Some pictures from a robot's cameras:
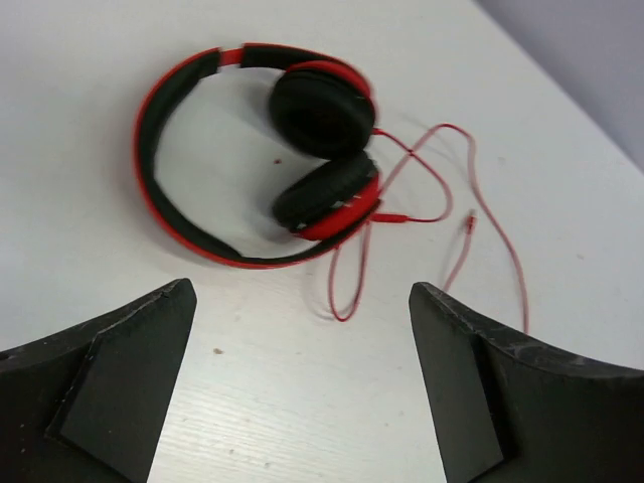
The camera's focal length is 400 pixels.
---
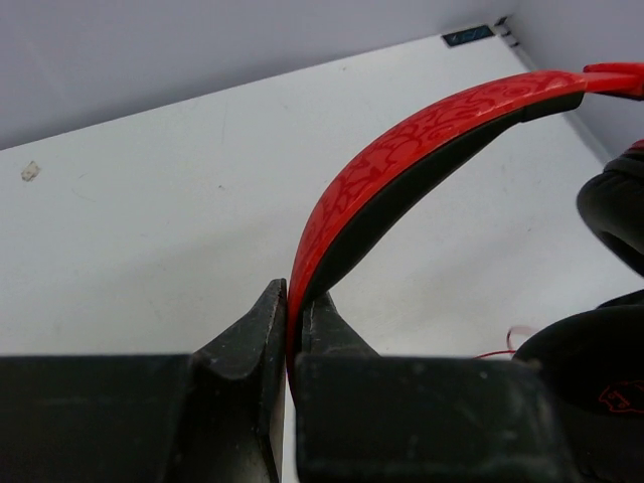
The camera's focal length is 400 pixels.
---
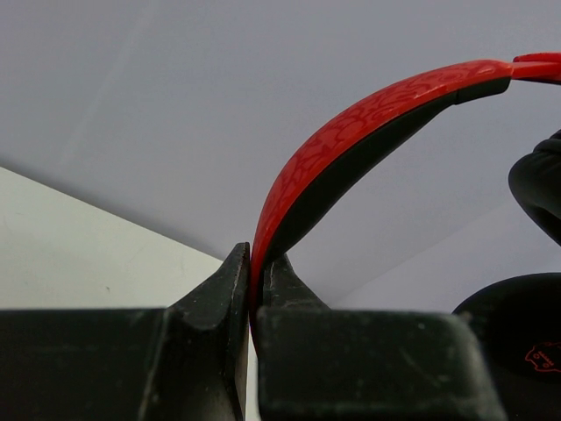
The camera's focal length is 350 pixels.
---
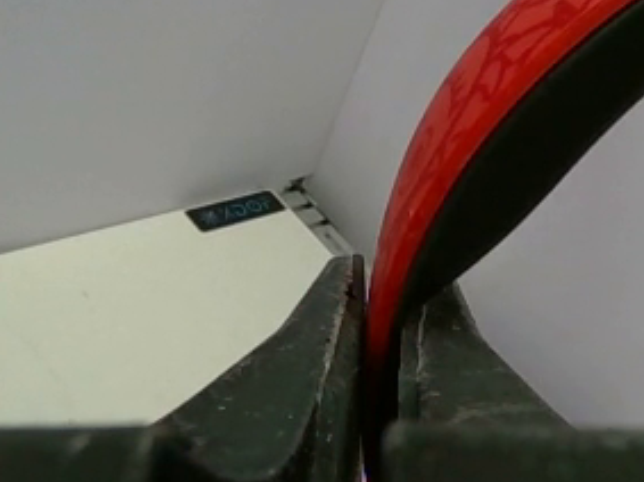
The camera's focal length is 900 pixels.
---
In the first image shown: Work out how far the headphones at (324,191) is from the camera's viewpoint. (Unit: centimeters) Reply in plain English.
Measured from the camera, the headphones at (324,191) are 27.5 cm away.
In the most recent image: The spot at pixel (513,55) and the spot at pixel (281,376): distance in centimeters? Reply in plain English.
Straight-line distance, the spot at pixel (513,55) to the spot at pixel (281,376): 4.5 cm.
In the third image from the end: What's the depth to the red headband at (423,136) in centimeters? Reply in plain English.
The estimated depth of the red headband at (423,136) from the camera is 10.0 cm.
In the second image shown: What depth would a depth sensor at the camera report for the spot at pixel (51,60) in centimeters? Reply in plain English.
The range from the camera to the spot at pixel (51,60) is 48.6 cm.
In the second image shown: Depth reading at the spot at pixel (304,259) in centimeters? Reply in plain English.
The distance between the lens and the spot at pixel (304,259) is 11.0 cm.
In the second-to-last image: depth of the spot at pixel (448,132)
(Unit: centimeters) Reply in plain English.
The camera's distance to the spot at pixel (448,132) comes out to 65.3 cm.
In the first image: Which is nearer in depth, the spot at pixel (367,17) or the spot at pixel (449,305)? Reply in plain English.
The spot at pixel (367,17) and the spot at pixel (449,305) differ in depth, and the closer of them is the spot at pixel (449,305).
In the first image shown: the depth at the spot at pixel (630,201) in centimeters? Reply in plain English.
The picture puts the spot at pixel (630,201) at a depth of 64.7 cm.
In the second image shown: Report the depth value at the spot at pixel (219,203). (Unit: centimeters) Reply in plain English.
The picture puts the spot at pixel (219,203) at a depth of 55.8 cm.
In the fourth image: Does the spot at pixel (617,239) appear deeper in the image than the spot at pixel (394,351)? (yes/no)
Yes.
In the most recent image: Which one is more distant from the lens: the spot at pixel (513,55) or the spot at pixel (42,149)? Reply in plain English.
Between the spot at pixel (42,149) and the spot at pixel (513,55), the one that lies farther from the camera is the spot at pixel (42,149).
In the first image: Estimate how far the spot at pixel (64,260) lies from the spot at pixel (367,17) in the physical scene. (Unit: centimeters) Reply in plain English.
The 3D distance between the spot at pixel (367,17) and the spot at pixel (64,260) comes to 36.3 cm.
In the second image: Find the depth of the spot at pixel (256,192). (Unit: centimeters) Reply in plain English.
The spot at pixel (256,192) is at a depth of 57.0 cm.
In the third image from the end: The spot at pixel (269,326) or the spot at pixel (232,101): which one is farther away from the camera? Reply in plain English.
Of the spot at pixel (269,326) and the spot at pixel (232,101), the more remote from the camera is the spot at pixel (232,101).
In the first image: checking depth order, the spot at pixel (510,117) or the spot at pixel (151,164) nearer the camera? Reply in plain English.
Looking at the spot at pixel (510,117) and the spot at pixel (151,164), what sits nearer the lens is the spot at pixel (151,164).
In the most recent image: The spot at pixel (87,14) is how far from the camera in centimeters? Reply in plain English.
The depth of the spot at pixel (87,14) is 68.7 cm.
